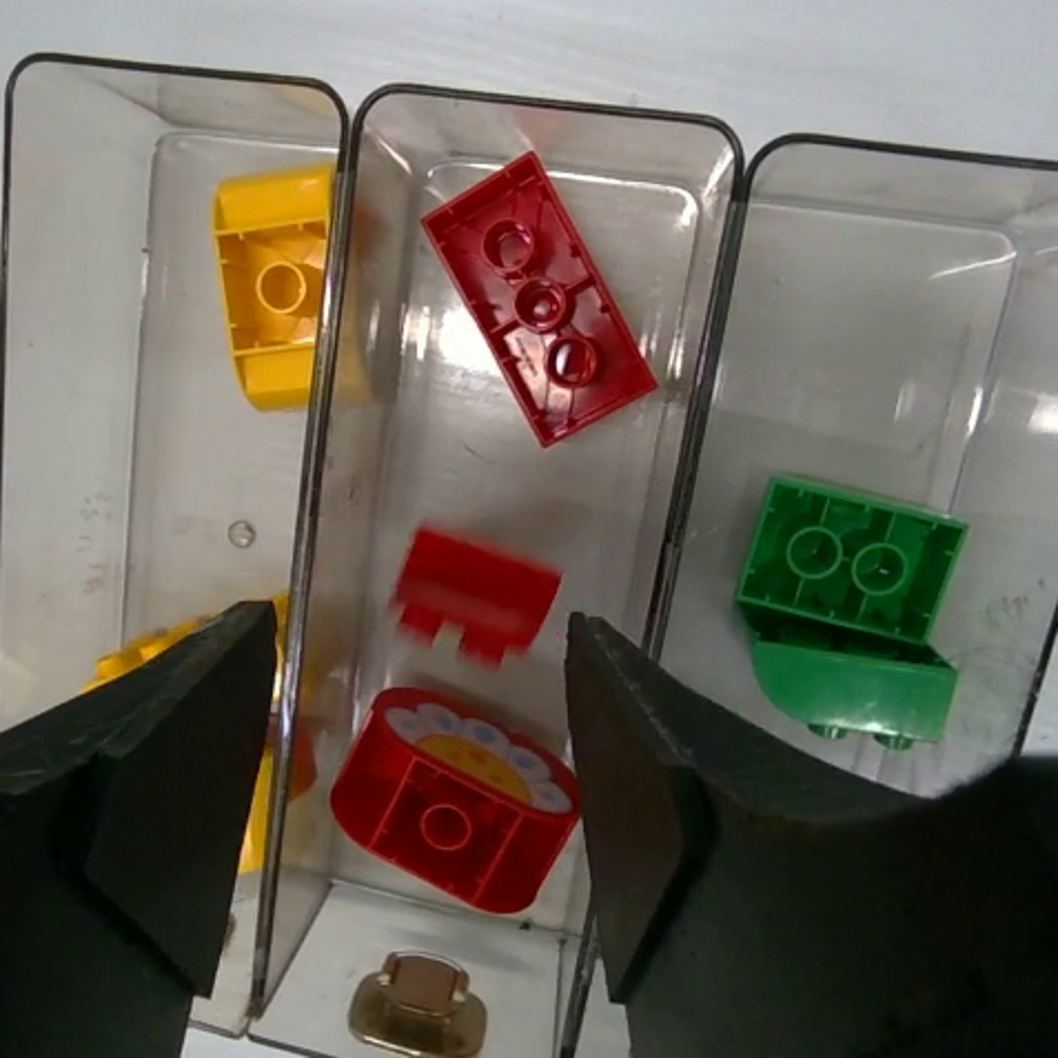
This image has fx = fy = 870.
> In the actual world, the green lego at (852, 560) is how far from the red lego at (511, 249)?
11.3 centimetres
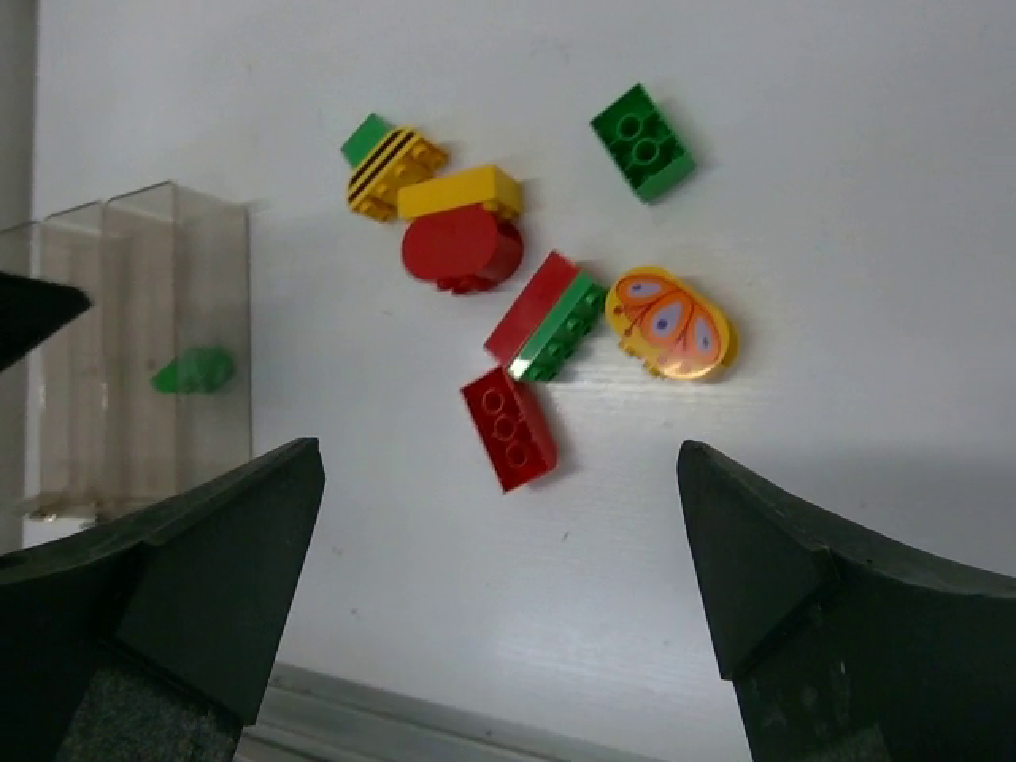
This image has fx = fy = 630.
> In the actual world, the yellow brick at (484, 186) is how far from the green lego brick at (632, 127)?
8.2 centimetres
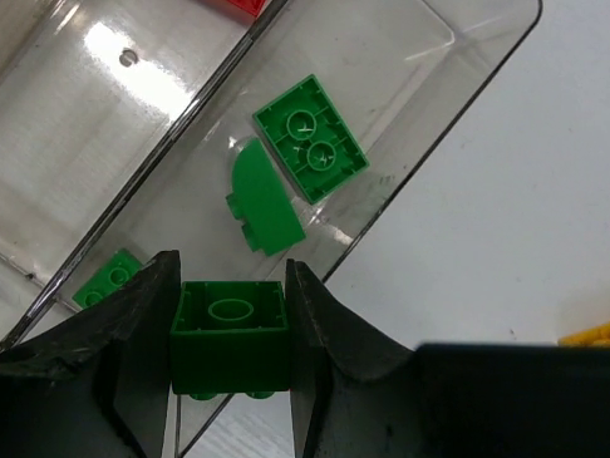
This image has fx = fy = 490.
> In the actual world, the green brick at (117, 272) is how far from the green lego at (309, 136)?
10.7 centimetres
